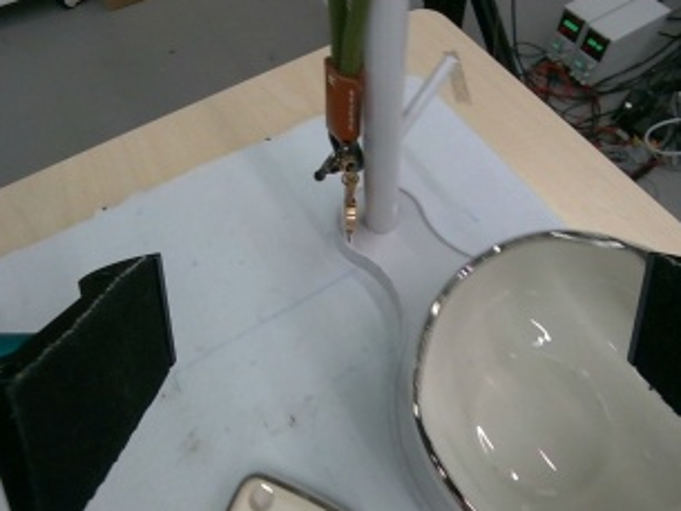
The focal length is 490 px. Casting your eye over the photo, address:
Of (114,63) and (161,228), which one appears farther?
(114,63)

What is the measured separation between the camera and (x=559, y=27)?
123.0cm

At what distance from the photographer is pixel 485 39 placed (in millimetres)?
1168

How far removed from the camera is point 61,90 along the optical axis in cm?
137.1

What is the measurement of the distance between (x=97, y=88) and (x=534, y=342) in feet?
4.803

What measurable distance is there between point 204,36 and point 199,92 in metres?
0.236

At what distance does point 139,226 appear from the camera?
0.336m

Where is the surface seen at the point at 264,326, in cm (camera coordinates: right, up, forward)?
(-4.6, -4.3, 29.4)

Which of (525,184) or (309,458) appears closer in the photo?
(309,458)

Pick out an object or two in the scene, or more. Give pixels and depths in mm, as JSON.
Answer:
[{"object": "orange strap", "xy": [344, 94], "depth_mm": 209}]

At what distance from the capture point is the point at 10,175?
1.235 meters

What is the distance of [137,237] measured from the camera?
0.331 m

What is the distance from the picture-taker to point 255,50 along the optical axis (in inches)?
55.56

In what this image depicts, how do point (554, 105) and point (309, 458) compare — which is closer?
point (309, 458)

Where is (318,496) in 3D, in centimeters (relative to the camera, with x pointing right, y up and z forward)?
(-1.1, -12.3, 24.7)

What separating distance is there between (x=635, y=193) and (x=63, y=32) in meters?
1.693

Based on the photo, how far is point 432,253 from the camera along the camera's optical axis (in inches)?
11.68
